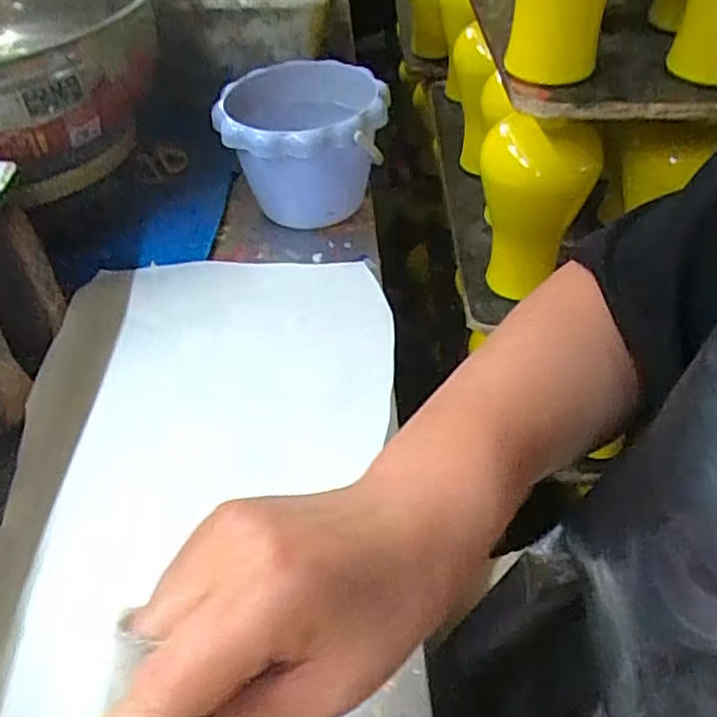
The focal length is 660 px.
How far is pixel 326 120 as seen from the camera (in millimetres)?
711

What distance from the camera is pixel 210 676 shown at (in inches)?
7.07

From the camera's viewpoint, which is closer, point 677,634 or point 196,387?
point 677,634

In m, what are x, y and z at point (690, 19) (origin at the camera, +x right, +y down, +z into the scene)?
(0.252, -0.257, 0.511)

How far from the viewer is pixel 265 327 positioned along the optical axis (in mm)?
555

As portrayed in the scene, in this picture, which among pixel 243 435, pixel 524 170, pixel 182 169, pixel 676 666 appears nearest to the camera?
pixel 676 666

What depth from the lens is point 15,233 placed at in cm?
48.5

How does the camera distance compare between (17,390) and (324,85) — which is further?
(324,85)

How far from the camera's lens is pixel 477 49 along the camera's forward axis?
2.653 ft

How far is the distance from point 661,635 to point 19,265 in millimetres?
465

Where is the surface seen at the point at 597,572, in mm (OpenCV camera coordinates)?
(95, 85, 266)

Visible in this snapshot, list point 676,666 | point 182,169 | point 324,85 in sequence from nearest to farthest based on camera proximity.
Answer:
point 676,666 < point 324,85 < point 182,169

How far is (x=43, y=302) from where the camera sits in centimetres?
51.2

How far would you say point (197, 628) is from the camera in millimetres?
185

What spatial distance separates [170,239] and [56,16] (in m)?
0.26

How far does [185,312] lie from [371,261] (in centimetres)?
17.4

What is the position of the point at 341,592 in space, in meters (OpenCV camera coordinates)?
(-0.005, 0.070, 0.199)

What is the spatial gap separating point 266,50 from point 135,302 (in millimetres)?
428

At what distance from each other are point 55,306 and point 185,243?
175 mm

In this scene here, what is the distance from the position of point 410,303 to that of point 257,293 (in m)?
0.81

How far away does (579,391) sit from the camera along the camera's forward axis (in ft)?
1.01

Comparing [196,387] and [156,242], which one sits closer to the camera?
[196,387]

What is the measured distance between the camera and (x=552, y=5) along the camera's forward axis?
0.53 meters
